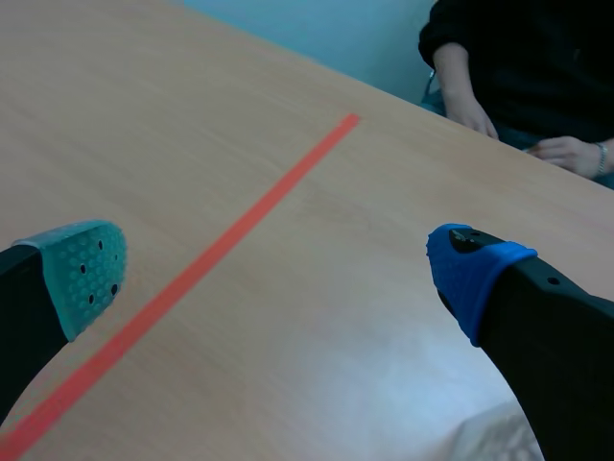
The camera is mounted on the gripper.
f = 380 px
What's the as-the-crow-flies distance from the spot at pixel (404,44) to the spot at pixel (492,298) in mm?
About 1103 millimetres.

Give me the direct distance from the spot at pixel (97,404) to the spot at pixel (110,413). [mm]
About 13 millimetres.

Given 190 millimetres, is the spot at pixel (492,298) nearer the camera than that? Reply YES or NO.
YES.

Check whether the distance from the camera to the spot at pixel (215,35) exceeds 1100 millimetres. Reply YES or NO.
NO.

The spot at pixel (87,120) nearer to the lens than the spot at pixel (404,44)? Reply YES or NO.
YES.

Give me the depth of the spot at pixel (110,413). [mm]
About 294 millimetres.

